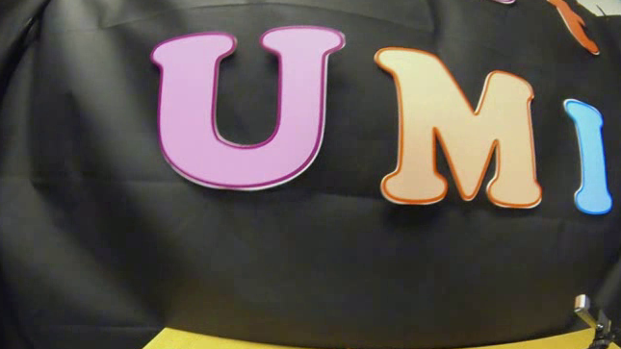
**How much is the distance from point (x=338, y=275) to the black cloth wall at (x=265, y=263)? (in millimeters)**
116 millimeters

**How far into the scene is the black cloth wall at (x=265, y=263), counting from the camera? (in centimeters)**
45.0 centimeters

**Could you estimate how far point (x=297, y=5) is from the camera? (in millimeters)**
467 millimeters

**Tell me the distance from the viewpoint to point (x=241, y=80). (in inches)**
17.9 inches

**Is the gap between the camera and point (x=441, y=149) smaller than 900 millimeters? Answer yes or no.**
yes

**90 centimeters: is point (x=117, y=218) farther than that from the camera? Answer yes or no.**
no

